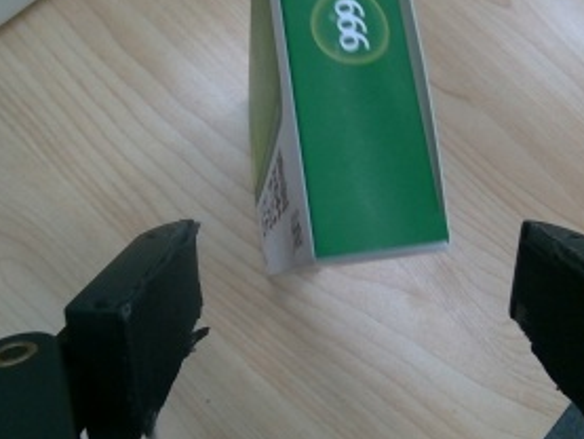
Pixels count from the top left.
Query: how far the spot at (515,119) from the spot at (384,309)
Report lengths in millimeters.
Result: I'd say 129 millimetres.
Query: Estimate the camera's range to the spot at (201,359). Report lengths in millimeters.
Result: 218 millimetres, roughly.
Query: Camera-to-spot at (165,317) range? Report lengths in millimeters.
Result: Roughly 81 millimetres.
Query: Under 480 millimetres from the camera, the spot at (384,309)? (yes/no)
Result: yes
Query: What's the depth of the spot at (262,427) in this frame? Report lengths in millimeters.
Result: About 216 millimetres.
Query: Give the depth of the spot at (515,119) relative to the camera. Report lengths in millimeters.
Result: Somewhere near 248 millimetres.
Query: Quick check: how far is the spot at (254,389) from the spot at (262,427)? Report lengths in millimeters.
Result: Approximately 18 millimetres.
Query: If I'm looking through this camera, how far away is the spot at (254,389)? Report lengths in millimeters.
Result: Roughly 218 millimetres.
